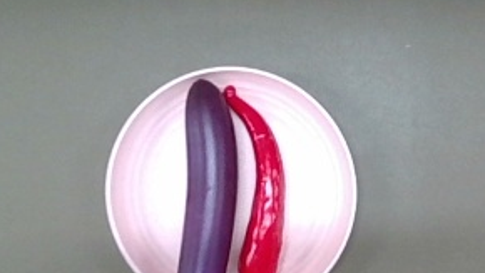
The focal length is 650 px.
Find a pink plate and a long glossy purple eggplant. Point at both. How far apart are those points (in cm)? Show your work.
Pink plate: pixel (148, 163), depth ≈ 52.2 cm
Long glossy purple eggplant: pixel (211, 134), depth ≈ 48.6 cm
Gap across the image ≈ 6.0 cm
Depth gap = 52.2 - 48.6 = 3.6 cm
Distance = √(gap across the image² + depth gap²) = √(6.0² + 3.6²) = 7.0 cm
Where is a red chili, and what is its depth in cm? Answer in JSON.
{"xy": [260, 257], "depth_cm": 51.7}
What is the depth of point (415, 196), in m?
0.534
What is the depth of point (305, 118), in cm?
51.4
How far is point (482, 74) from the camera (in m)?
0.526
